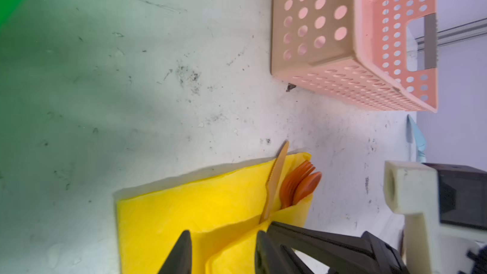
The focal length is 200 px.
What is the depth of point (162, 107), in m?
0.139
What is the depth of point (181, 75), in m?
0.147
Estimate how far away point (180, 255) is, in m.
0.077
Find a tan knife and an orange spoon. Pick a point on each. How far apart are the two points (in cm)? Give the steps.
Tan knife: pixel (277, 167), depth ≈ 20.3 cm
Orange spoon: pixel (309, 183), depth ≈ 21.7 cm
Offset in the image plane ≈ 4.2 cm
Depth offset = 21.7 − 20.3 = 1.4 cm
Straight-line distance = √(offset in the image plane² + depth offset²) = √(4.2² + 1.4²) = 4.4 cm
